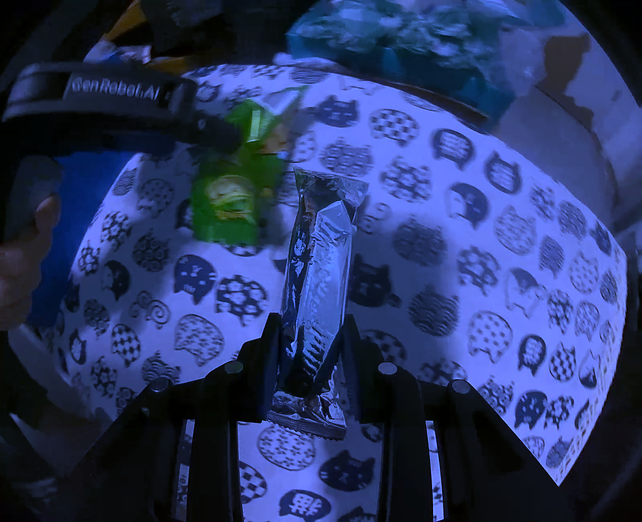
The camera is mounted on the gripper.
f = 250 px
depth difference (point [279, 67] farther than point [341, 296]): 4 inches
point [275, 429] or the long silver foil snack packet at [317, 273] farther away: Point [275, 429]
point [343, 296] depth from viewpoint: 4 inches
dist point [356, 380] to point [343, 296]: 2 inches
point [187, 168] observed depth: 8 inches
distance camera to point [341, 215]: 5 inches
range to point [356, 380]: 3 inches
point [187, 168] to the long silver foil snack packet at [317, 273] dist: 7 inches
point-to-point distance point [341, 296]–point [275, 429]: 4 inches
